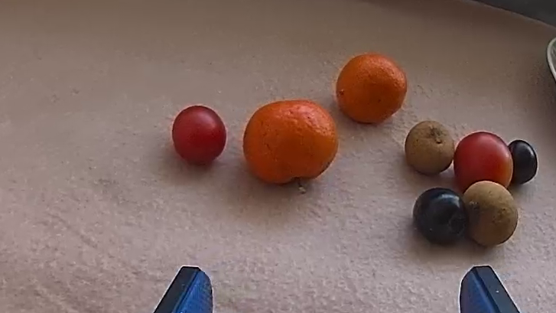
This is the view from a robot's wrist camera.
Query: If the image were spun half a turn in its own plane, would the small red tomato @ x=199, y=132 lie to the right or left of the tangerine @ x=288, y=135?
Result: right
Query: Is a leftward move in the image the correct choice for getting from the small red tomato @ x=199, y=132 to the tangerine @ x=288, y=135?
Result: no
